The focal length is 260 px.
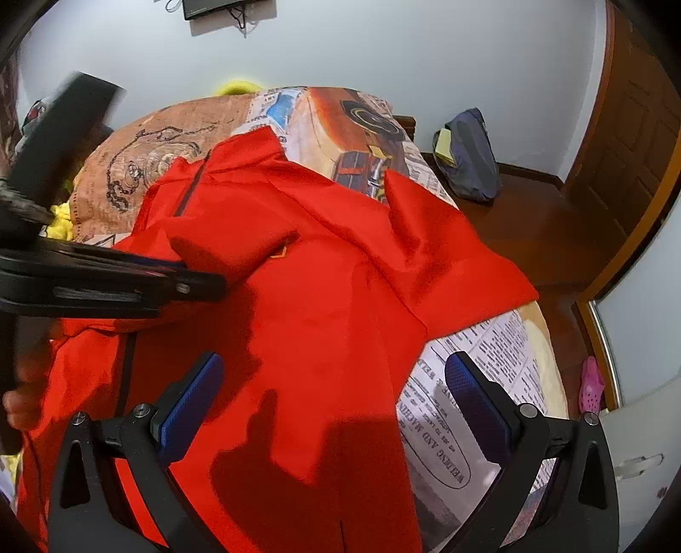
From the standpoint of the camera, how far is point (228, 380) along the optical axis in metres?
0.160

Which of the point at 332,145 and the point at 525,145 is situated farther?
the point at 525,145

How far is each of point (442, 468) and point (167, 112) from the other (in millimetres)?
776

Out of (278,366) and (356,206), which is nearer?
(278,366)

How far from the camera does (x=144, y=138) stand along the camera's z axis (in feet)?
1.311

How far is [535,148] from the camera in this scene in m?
1.140

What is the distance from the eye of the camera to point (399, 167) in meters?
0.390

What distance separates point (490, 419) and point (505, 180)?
1.705 meters

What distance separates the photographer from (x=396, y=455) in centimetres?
12.4

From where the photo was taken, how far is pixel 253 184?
0.315 metres

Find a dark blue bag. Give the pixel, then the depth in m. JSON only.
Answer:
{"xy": [468, 157], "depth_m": 1.025}

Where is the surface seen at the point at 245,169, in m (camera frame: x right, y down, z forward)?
(-0.119, -0.153, 0.324)

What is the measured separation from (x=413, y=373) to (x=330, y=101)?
1.751 feet

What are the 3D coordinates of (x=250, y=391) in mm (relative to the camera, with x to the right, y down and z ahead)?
(-54, 72, 155)

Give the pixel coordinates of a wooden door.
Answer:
(634, 141)

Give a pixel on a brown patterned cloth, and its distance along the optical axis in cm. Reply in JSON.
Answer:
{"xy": [141, 149], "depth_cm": 38.8}

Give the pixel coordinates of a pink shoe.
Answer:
[591, 383]

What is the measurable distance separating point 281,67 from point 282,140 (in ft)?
3.037

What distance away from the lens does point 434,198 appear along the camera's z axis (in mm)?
270

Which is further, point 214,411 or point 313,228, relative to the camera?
point 313,228

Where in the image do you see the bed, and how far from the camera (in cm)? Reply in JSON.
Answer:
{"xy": [507, 347], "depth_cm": 17.2}

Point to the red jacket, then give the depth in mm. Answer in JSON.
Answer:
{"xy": [323, 272], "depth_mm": 217}

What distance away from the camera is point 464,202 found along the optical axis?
111.0 centimetres
